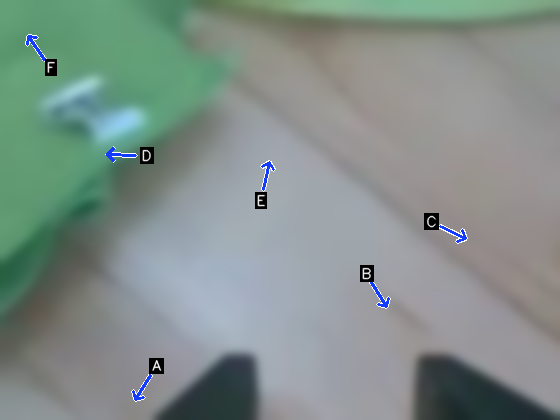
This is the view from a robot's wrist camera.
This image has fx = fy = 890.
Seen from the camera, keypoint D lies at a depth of 28.4 centimeters.
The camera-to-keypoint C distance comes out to 29.1 centimeters.
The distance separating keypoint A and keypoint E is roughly 8.8 centimeters.
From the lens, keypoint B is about 27.9 centimeters away.
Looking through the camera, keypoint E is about 29.3 centimeters away.
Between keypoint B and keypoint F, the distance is 15.0 centimeters.
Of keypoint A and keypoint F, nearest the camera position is keypoint A.
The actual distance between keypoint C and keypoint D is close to 11.9 centimeters.
